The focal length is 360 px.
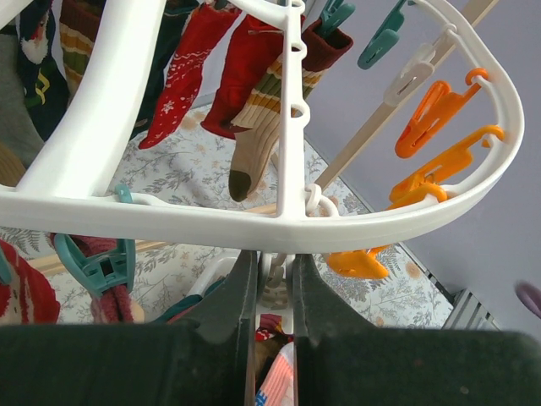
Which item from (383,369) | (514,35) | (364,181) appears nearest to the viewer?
(383,369)

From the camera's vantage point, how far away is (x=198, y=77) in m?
0.454

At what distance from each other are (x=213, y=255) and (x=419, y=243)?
51.3 centimetres

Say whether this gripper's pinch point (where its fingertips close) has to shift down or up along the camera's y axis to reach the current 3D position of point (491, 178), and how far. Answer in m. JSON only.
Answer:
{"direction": "up", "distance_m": 0.031}

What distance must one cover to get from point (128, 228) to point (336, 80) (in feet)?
2.612

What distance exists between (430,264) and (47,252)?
0.779 meters

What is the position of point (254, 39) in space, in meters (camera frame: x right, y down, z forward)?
(-0.016, -0.163, 0.364)

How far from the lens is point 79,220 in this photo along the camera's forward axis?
111 mm

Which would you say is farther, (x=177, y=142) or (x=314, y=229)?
(x=177, y=142)

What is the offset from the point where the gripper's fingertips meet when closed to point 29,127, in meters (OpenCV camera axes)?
(-0.308, -0.116, 0.317)

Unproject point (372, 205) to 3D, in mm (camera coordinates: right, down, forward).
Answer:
(248, 5, 876)

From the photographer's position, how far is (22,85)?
0.421 meters

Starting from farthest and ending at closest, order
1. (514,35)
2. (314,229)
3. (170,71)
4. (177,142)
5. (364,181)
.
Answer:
1. (364,181)
2. (177,142)
3. (514,35)
4. (170,71)
5. (314,229)

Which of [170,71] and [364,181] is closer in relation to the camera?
[170,71]

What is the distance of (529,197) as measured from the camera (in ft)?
2.172

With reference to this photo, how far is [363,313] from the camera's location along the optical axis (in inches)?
27.41

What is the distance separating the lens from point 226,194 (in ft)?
2.351

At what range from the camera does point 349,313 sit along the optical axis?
8.1 cm

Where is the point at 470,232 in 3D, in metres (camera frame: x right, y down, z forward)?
(0.435, 0.063, 0.770)

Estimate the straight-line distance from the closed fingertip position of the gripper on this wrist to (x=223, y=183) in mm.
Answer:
589

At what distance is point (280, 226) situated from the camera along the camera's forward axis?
4.47 inches

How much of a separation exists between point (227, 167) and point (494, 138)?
2.025 feet

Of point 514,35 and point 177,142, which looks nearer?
point 514,35

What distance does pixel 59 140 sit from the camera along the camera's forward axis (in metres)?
0.125

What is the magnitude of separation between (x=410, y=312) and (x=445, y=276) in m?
0.176

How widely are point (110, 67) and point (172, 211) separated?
0.251 ft

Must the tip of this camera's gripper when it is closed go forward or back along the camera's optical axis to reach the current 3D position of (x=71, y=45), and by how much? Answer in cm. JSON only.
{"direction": "forward", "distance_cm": 24.3}
